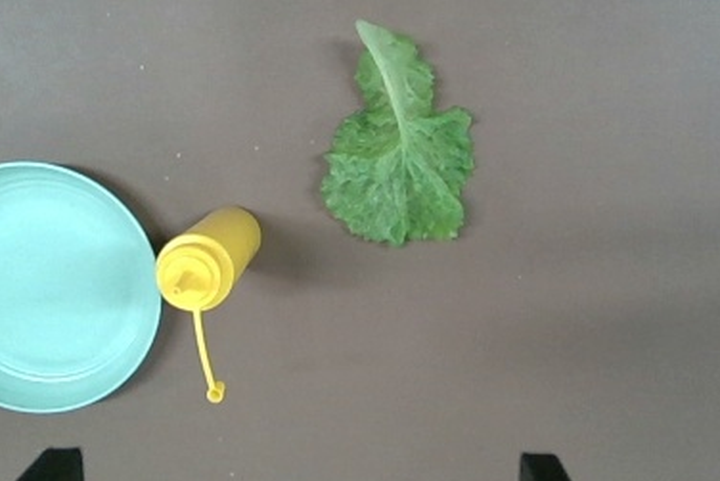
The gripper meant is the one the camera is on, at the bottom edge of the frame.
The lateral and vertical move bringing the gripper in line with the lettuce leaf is 5 centimetres to the right and 4 centimetres up.
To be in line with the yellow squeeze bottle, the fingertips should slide 8 centimetres to the left.
